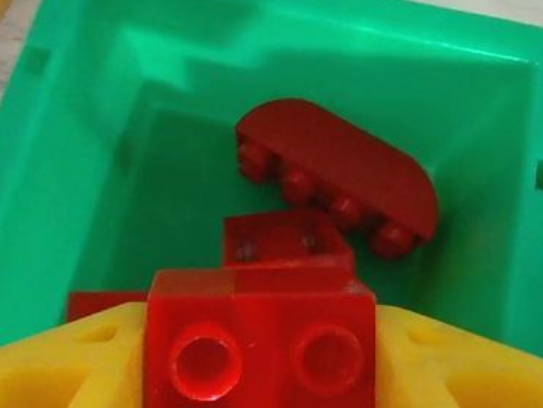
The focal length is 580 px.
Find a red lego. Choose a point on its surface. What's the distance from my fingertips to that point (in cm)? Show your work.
Where the fingertips would meet: at (261, 336), depth ≈ 9.5 cm
Red lego: at (259, 358), depth ≈ 7.9 cm
Forward = object depth - fingertip depth = 7.9 - 9.5 = -1.6 cm
Right of the fingertips ≈ 0.0 cm
Down from the fingertips ≈ -0.2 cm
Distance = sqrt(forward^2 + right^2 + down^2) = sqrt((-1.6)^2 + 0.0^2 + (-0.2)^2) = 1.6 cm
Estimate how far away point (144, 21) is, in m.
0.147
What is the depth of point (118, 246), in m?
0.190
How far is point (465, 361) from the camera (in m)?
0.073
